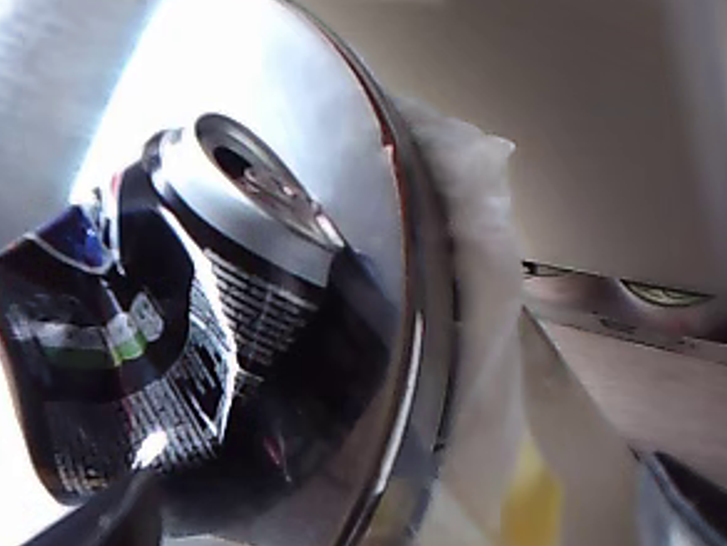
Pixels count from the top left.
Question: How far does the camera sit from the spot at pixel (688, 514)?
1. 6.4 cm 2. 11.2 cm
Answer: 2

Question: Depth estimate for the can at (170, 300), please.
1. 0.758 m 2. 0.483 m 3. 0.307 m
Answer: 3

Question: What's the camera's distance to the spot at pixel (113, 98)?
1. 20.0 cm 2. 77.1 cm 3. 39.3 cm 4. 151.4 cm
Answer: 3

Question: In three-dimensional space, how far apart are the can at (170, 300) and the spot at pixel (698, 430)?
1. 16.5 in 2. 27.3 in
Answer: 2

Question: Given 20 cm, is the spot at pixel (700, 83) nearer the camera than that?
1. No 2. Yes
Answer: 1

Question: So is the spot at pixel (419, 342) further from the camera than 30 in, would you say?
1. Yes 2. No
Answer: 2

